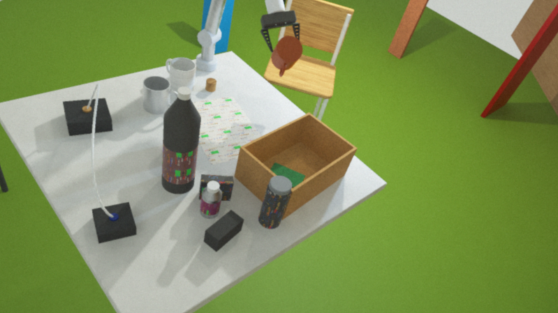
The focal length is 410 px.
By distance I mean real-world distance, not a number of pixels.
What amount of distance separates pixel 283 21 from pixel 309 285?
1.303m

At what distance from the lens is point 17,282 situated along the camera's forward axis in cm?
179.1

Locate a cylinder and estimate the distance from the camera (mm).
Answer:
(211, 84), 1474 mm

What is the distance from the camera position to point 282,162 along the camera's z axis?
130.6cm

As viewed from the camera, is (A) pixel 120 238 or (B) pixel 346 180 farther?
(B) pixel 346 180

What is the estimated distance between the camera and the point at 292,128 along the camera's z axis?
1296mm

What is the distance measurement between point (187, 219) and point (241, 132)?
398mm

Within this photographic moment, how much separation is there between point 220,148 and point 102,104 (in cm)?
37.2

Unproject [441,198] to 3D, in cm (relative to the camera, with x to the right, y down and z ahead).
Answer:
(110.1, 28.4, 277.2)

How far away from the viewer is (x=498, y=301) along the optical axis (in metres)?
2.249

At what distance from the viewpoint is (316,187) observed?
1.186 metres

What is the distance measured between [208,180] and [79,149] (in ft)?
1.269

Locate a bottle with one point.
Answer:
(211, 201)

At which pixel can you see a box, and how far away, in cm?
(223, 230), 101.6 cm

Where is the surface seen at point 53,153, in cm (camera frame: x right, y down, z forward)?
(-61.3, -0.9, 114.2)

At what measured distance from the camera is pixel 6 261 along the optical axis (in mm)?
1849

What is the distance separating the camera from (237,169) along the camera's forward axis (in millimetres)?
1195

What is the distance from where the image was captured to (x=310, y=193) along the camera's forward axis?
3.866 ft

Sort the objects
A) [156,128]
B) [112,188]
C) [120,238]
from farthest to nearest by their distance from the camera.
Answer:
[156,128], [112,188], [120,238]

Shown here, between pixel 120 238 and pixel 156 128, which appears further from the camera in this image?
pixel 156 128
